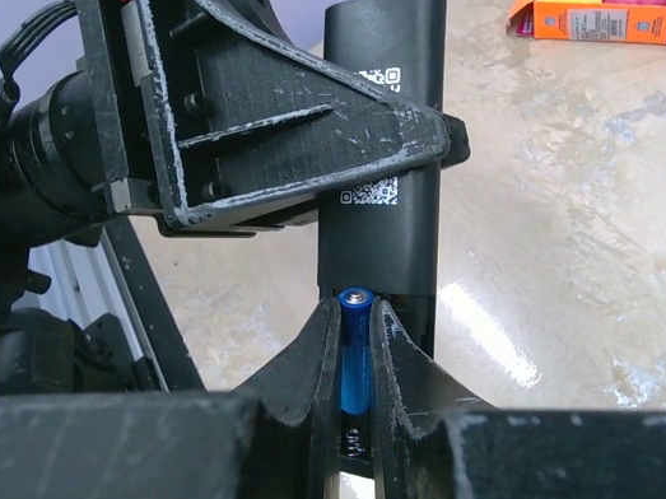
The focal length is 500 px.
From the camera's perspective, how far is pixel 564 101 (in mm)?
440

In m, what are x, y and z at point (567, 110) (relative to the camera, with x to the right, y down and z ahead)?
(0.209, -0.125, 0.434)

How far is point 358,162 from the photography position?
14.2cm

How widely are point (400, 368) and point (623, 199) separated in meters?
0.363

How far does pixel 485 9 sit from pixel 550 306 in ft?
1.143

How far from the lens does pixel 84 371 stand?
0.419 metres

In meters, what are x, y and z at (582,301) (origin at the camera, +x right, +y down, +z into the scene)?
(0.182, 0.038, 0.354)

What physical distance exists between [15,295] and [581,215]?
14.78 inches

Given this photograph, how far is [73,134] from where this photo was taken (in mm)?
182

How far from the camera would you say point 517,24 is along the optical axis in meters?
0.495

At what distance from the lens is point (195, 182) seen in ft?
0.504

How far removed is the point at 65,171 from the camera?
18.8 centimetres

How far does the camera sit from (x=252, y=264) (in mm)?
487

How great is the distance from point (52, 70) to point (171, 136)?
0.461 m

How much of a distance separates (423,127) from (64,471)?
0.120 metres

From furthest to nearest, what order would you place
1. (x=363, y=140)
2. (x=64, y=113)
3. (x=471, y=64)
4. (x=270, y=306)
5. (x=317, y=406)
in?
(x=471, y=64)
(x=270, y=306)
(x=64, y=113)
(x=363, y=140)
(x=317, y=406)

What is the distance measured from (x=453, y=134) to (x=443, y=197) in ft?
0.997

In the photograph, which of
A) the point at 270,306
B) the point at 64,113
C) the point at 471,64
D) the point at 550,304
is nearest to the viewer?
the point at 64,113

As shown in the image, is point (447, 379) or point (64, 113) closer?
point (447, 379)

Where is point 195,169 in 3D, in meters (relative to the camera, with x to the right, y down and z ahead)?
(-0.042, -0.024, 0.155)

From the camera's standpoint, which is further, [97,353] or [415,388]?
[97,353]

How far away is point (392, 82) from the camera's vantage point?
145mm

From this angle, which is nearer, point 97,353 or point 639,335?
point 639,335
